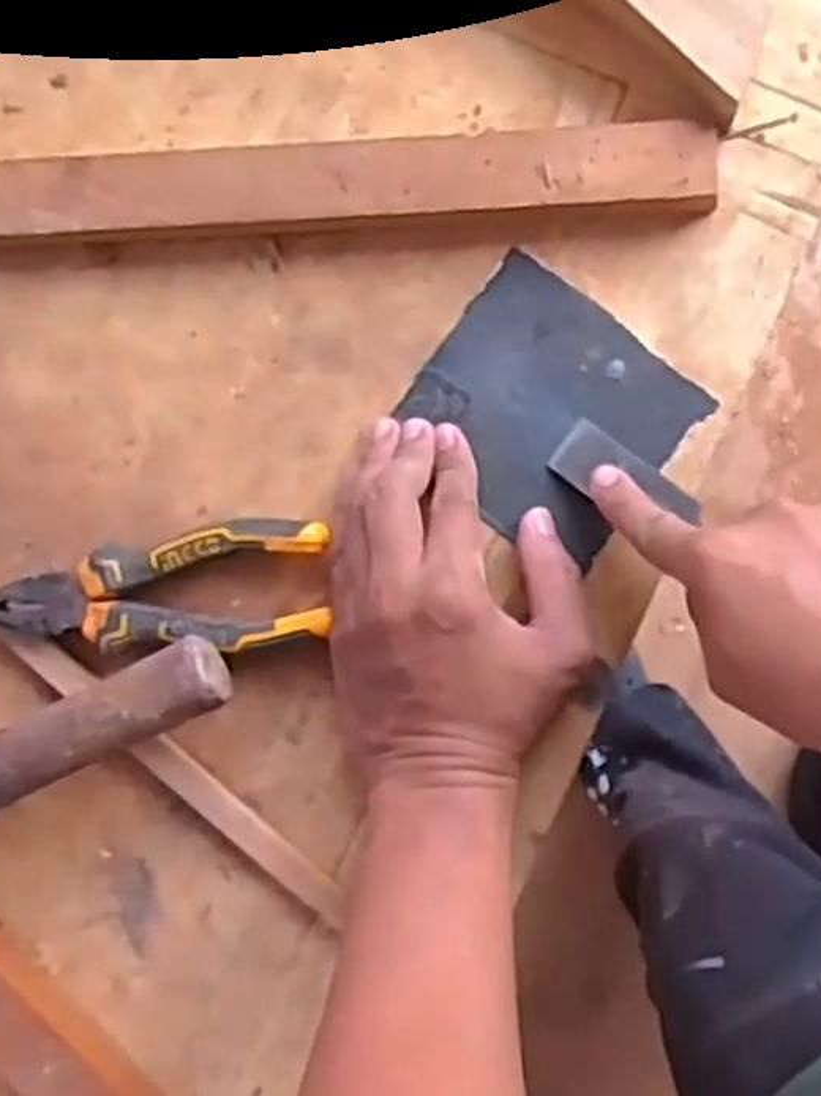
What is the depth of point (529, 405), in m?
0.444
